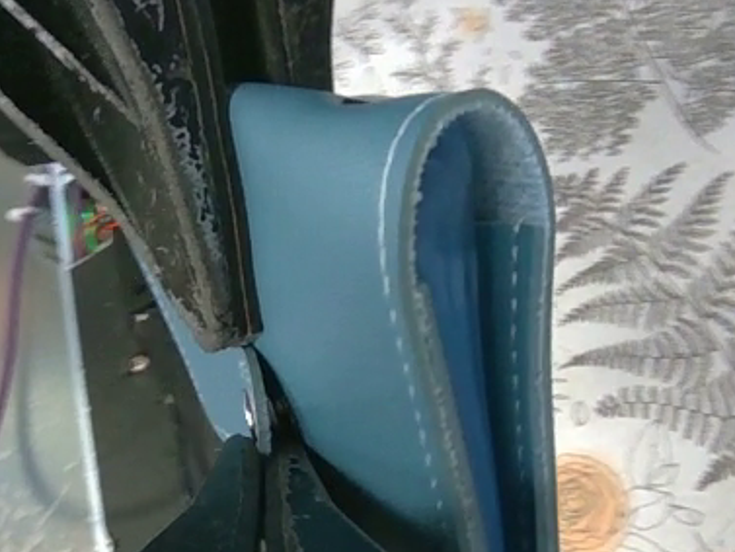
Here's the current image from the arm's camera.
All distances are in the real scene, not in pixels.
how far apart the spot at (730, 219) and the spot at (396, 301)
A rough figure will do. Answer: 0.28 metres.
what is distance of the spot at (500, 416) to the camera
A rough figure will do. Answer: 0.10 metres.
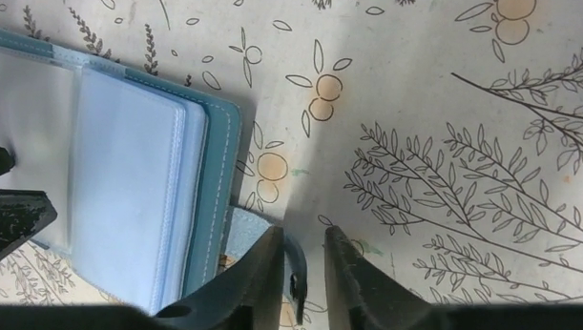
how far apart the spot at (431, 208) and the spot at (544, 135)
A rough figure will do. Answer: 0.04 metres.
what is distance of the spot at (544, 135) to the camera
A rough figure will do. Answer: 0.12 metres.
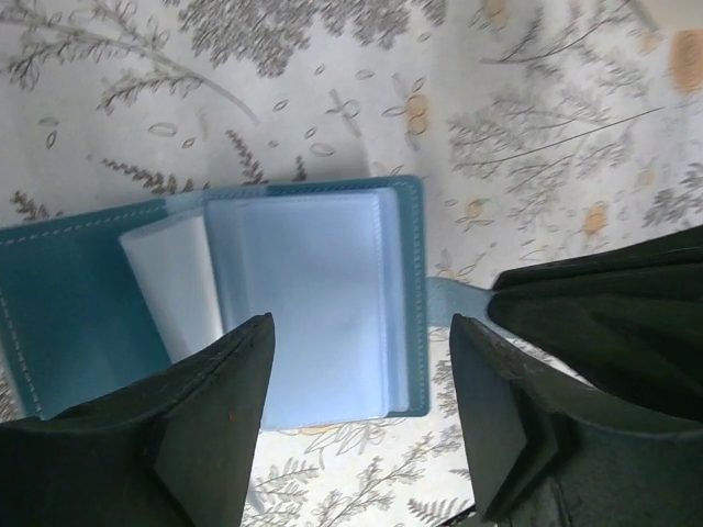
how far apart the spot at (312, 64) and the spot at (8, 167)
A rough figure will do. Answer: 0.11 metres.
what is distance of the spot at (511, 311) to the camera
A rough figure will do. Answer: 0.16 metres.
